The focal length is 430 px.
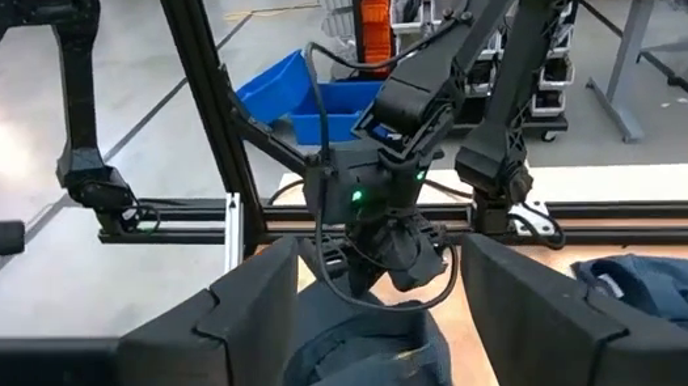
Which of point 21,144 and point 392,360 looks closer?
point 392,360

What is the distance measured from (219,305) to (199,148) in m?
2.655

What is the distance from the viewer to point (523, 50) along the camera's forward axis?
18.57 inches

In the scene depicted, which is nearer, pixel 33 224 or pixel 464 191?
pixel 464 191

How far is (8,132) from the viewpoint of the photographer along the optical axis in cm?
304.4

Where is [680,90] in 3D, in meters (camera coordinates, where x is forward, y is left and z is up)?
(2.450, -1.962, 0.597)

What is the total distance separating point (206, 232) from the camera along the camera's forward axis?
0.697m

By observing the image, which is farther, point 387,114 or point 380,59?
point 380,59

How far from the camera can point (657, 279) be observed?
0.507 metres

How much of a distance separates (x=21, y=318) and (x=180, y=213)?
1.470 meters

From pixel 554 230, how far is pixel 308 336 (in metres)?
0.371

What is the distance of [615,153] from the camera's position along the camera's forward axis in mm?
2059

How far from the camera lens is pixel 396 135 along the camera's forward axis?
1.324ft

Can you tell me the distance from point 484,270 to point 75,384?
7.8 cm

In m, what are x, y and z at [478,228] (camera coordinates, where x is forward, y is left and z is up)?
(0.613, -0.194, -0.050)

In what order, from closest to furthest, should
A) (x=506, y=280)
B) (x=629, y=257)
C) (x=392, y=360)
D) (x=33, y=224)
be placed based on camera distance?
(x=506, y=280)
(x=392, y=360)
(x=629, y=257)
(x=33, y=224)

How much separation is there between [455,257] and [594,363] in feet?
1.821

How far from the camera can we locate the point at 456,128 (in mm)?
2169

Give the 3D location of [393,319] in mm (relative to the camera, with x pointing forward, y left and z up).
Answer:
(516, -60, -153)

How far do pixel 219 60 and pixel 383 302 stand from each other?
37.1 centimetres

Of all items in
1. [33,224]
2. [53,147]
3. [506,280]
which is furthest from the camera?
[53,147]

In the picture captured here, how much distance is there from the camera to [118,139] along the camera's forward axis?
2.762m

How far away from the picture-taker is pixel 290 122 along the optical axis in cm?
244.9
